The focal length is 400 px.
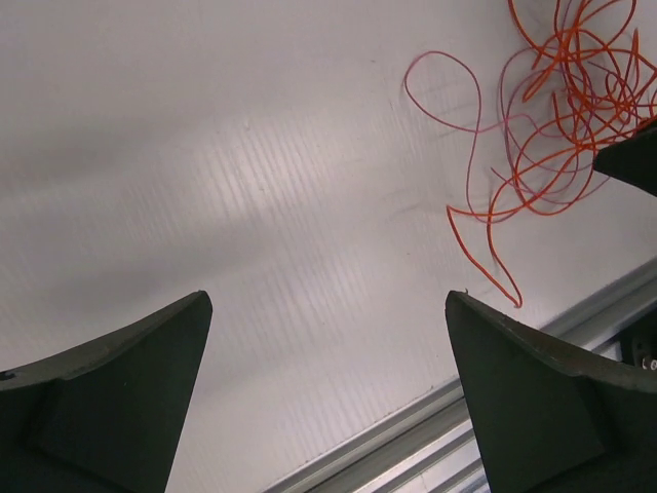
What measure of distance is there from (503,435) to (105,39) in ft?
0.755

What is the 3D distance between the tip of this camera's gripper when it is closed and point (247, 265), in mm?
91

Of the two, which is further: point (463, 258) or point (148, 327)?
point (463, 258)

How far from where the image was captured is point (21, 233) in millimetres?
193

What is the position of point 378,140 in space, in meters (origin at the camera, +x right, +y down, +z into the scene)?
(0.036, -0.071, 0.244)

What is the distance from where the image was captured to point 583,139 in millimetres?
296

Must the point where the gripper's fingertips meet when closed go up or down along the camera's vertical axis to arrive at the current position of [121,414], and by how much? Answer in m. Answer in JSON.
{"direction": "down", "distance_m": 0.018}

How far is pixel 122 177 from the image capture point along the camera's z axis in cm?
20.4

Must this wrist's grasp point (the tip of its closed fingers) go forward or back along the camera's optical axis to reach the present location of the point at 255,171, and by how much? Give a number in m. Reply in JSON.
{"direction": "forward", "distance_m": 0.075}

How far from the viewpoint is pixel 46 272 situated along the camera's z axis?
0.653ft

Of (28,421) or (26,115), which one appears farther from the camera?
(26,115)

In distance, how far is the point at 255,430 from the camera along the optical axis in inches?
9.82

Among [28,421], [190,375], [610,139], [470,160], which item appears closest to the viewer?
[28,421]

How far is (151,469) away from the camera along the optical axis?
10.3 centimetres

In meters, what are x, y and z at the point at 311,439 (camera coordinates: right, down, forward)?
(-0.005, 0.120, 0.263)

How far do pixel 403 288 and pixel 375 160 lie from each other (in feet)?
0.279

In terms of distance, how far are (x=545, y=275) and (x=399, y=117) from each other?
17.1 centimetres

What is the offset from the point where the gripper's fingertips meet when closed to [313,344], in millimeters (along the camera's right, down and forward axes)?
(-2, 38, 103)

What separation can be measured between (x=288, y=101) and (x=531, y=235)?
201mm

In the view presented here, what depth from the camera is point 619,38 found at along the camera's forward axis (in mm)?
292

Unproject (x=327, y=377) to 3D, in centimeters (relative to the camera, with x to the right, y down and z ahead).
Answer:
(0.5, 7.8, 26.0)

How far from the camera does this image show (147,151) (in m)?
0.205

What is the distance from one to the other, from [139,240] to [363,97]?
0.151 metres

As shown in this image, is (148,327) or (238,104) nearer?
(148,327)

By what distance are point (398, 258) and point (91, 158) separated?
0.596 feet

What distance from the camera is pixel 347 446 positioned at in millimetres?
273

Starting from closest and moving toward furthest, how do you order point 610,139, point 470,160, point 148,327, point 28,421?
point 28,421 < point 148,327 < point 470,160 < point 610,139
